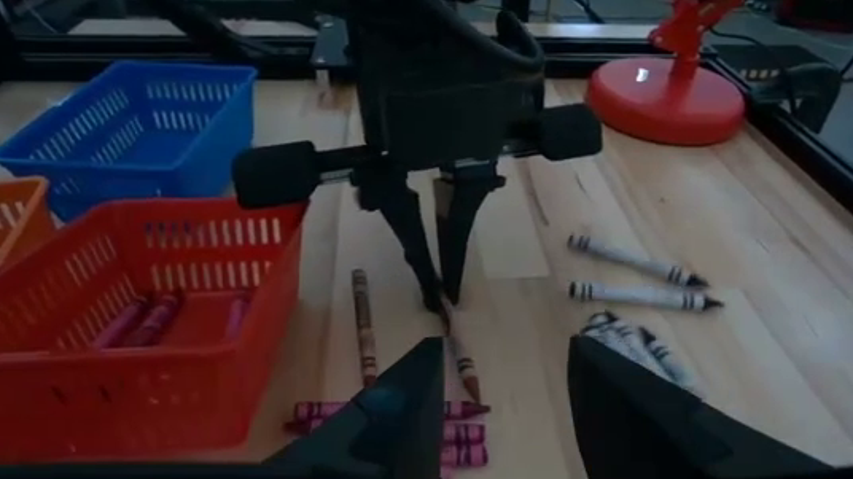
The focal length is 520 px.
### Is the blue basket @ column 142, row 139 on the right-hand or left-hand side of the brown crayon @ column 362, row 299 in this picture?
left

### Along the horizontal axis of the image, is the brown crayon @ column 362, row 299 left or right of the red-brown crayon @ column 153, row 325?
right

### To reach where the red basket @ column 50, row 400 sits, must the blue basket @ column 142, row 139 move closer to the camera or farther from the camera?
closer

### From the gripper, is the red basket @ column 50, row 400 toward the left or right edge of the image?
left

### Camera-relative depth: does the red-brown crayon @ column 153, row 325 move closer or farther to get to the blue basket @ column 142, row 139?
farther

